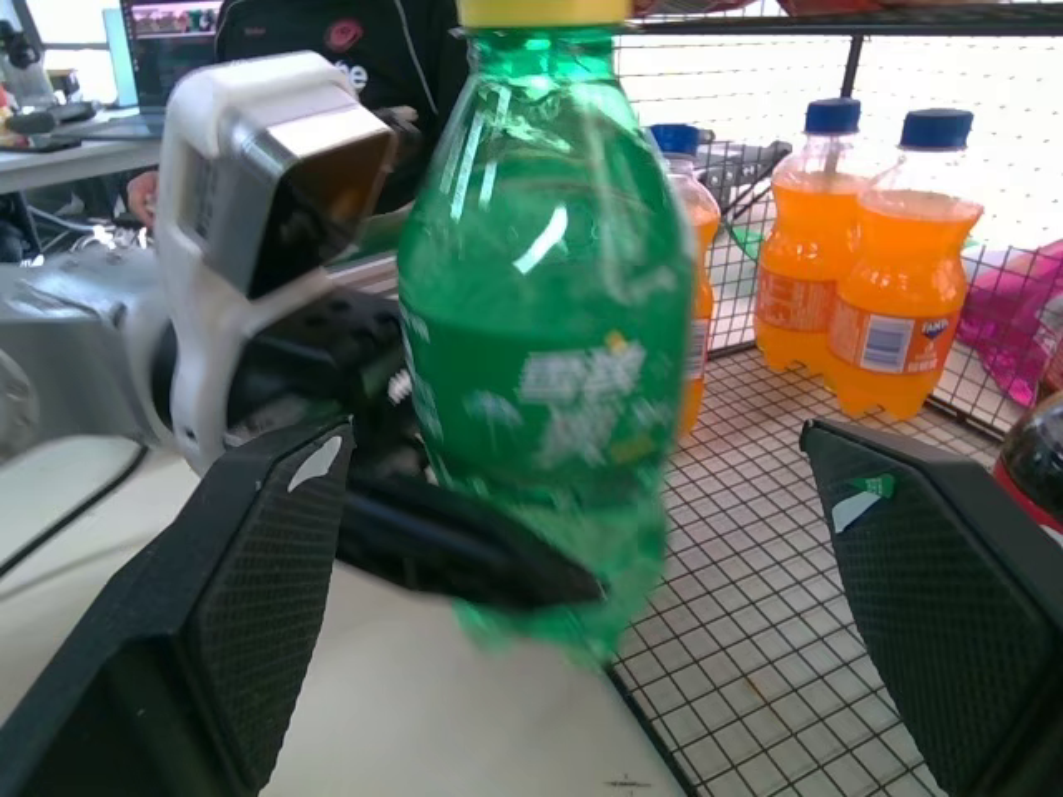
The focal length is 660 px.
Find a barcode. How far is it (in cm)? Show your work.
Location: (887, 332)
Opposite edges: (882, 371), (892, 318)
Size in the image = √((892 − 882)² + (371 − 318)²) = 54 px
Real size ≈ 3.0 cm
Depth = focal length × real size / size in the image = 660 × 3.0 / 54 = 36.7 cm
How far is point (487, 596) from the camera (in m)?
0.131
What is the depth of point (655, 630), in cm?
26.3
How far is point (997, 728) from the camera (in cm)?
6.1
